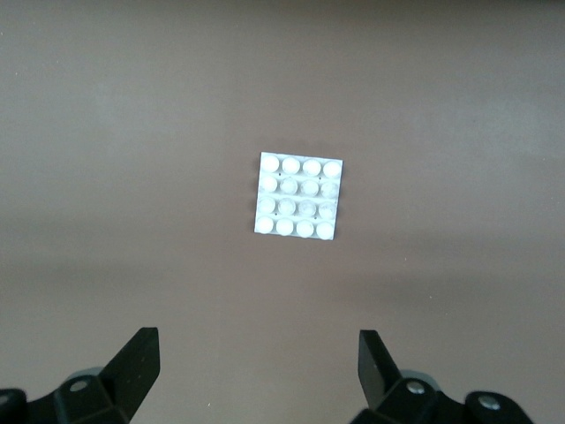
What's the range from the camera to the spot at column 259, row 103 (mm)? Roughly is fine.

525

Say the depth of the spot at column 475, row 348. (in mm) Roughly is fine.

574

200 mm — is the spot at column 308, row 369 closer than that to the camera?

no

How far is the spot at column 259, row 103 from the spot at column 330, row 37 (mm)? Roughly is fine.

145

How far does the camera sit from the spot at column 508, row 182 (mm)? Roughly is fine.

537

